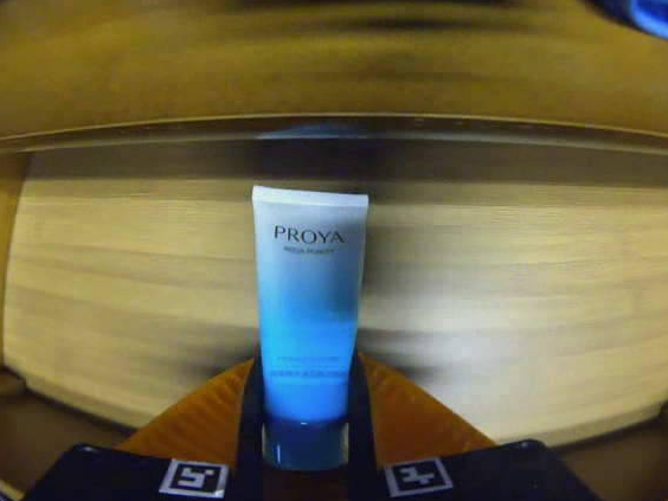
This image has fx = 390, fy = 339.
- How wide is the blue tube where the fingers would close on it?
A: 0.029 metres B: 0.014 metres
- A
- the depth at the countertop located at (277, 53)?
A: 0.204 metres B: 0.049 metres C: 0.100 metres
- C
